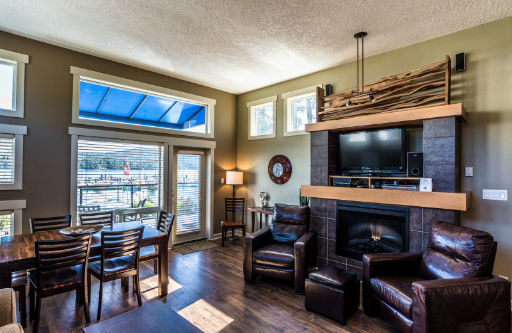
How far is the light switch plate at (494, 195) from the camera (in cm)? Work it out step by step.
Endpoints: (482, 194), (507, 195)
Real span ~ 29.1 cm
Span in the image = sqrt((507 - 482)**2 + (195 - 194)**2) = 25 px
Focal length ~ 260 px
Distance from the camera = focal length * real span / span in the image = 260 * 29.1 / 25 = 302.6 cm
